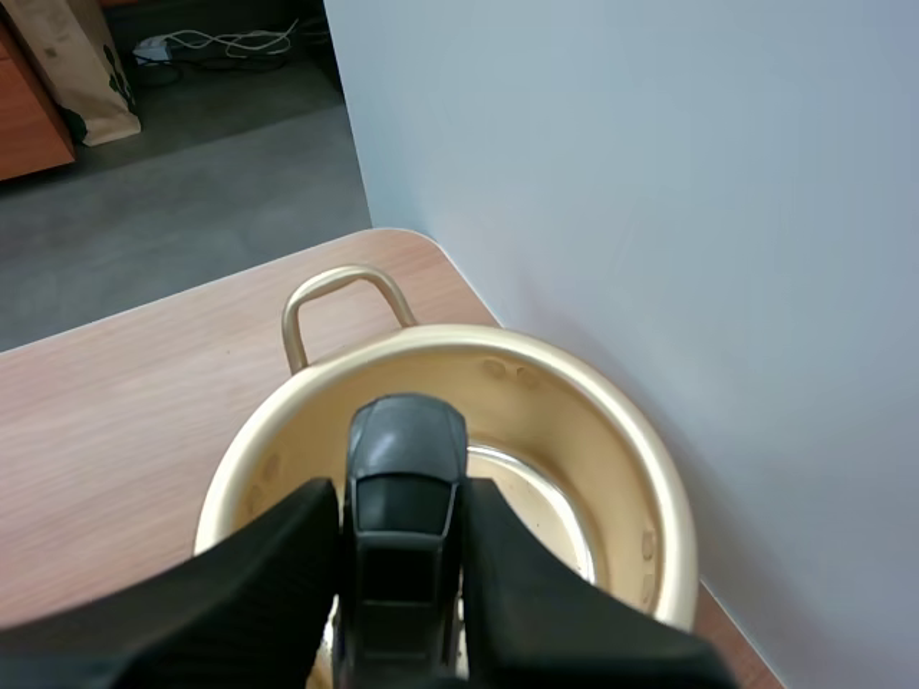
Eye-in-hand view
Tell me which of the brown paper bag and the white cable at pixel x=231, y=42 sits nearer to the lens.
brown paper bag
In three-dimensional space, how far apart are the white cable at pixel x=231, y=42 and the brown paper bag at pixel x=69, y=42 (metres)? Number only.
0.639
